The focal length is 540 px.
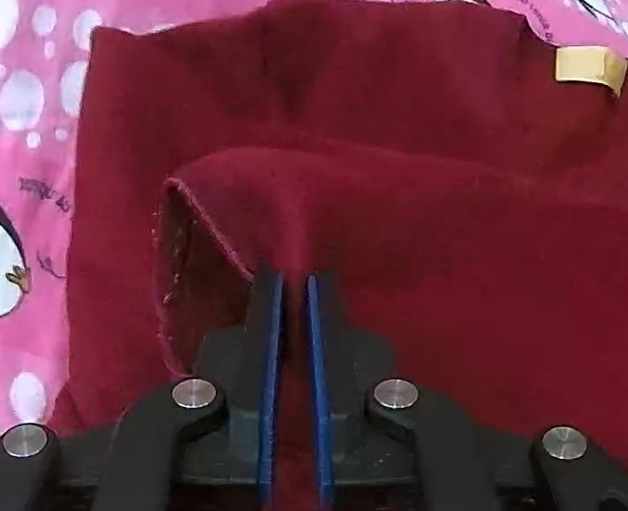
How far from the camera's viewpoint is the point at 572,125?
0.710 ft

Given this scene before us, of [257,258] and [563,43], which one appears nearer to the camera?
[257,258]

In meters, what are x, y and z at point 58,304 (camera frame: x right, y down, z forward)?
(-0.084, 0.019, 0.166)

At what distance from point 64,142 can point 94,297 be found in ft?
0.21

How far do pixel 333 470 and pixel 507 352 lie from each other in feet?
0.34

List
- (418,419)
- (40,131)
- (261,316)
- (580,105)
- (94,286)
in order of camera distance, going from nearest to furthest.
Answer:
1. (418,419)
2. (261,316)
3. (94,286)
4. (40,131)
5. (580,105)

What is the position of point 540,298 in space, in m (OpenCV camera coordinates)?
(0.072, 0.016, 0.164)

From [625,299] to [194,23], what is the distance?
18.8 cm

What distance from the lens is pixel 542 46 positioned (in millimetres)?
220

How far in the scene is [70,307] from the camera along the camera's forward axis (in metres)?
0.15

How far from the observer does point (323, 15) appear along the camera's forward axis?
183 mm

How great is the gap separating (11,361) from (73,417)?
1.17 inches

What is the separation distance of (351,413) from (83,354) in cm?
10.2

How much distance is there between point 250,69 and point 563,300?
0.444ft

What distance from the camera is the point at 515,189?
0.17m

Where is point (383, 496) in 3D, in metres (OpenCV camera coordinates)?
(0.010, 0.034, 0.071)

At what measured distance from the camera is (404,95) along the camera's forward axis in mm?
196

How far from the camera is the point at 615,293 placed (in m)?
0.17

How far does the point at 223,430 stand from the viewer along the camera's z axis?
78 millimetres

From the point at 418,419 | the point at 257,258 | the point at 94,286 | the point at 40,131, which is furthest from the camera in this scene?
the point at 40,131

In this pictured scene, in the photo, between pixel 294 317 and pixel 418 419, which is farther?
pixel 294 317

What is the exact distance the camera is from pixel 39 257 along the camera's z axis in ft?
0.55

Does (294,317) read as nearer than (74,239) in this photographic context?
Yes
